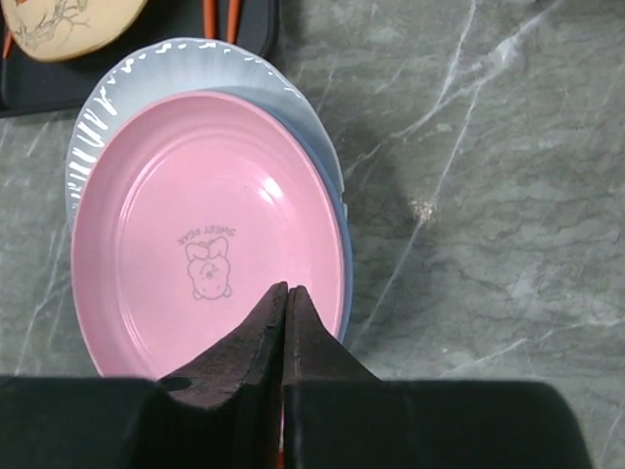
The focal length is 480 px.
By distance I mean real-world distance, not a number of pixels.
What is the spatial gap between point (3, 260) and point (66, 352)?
0.410ft

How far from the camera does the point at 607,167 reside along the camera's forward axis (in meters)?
0.262

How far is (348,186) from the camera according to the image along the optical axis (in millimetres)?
322

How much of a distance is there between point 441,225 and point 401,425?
0.901ft

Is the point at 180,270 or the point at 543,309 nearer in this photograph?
the point at 543,309

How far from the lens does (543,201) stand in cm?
27.4

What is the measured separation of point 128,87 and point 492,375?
11.08 inches

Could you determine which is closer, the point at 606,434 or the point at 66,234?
the point at 606,434

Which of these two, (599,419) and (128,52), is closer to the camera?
(599,419)

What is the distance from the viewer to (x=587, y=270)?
26.4 cm

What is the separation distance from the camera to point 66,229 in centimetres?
43.3

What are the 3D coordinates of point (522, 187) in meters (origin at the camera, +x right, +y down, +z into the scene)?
(0.121, -0.027, 0.279)

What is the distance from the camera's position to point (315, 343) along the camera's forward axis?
97 mm

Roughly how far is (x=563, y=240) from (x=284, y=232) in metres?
0.155

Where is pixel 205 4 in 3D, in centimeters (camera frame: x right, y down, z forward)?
(-8.2, -17.7, 36.7)

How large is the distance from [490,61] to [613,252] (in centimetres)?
12.9

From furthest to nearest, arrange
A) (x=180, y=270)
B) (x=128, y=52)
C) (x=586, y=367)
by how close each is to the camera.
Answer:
(x=128, y=52) → (x=180, y=270) → (x=586, y=367)

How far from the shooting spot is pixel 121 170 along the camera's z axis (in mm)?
300

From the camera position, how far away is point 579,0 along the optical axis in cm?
27.0

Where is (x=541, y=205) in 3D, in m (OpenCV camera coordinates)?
(0.130, -0.017, 0.274)

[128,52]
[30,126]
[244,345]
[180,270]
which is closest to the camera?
[244,345]

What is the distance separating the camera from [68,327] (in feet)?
1.408

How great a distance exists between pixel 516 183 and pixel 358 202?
0.097 metres
